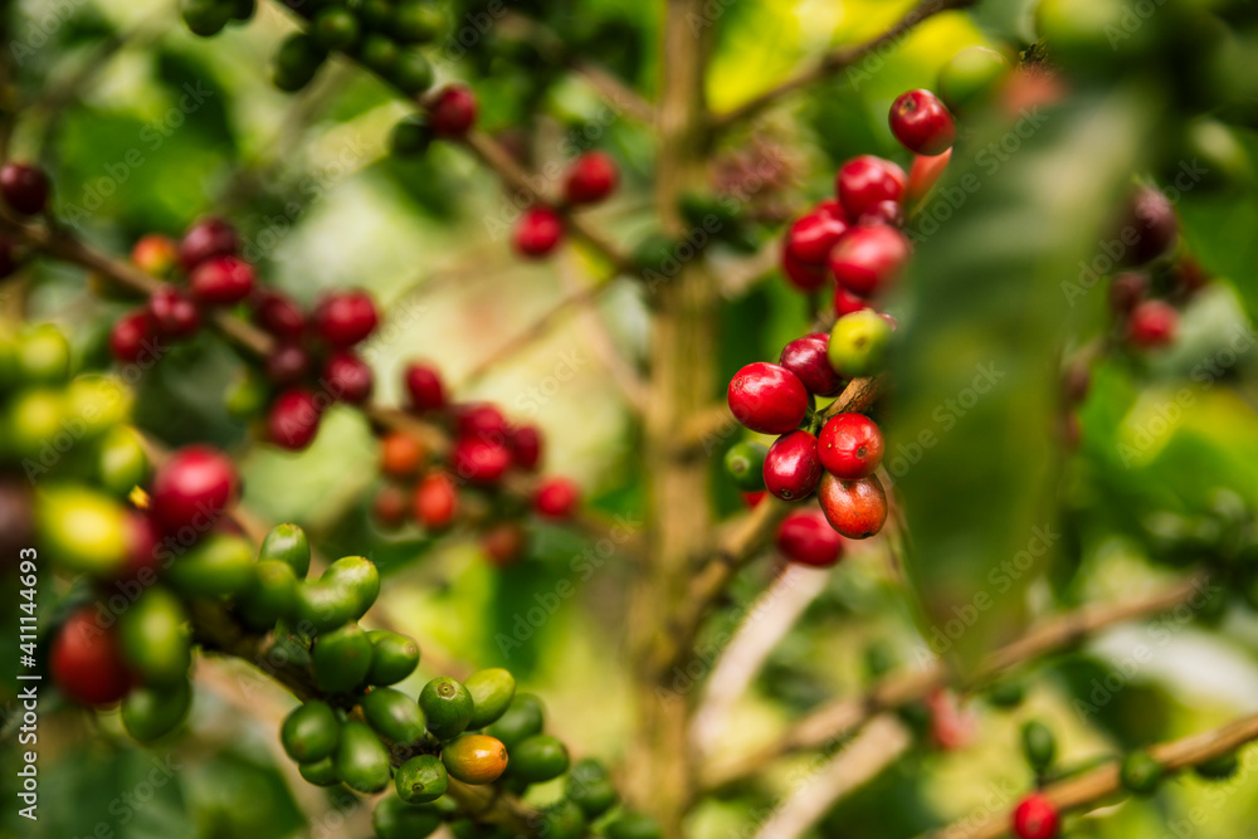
Prompt: Before I do anything, I need to know how wide the green coffee cherry at pixel x=157, y=637 is. Round it.
Response: 1 cm

Prompt: Is the red coffee cherry at pixel x=88, y=661's width bigger than 3 cm?
Response: No

Prompt: What is the depth value of the green coffee cherry at pixel x=157, y=637? Round it.
Response: 19 cm

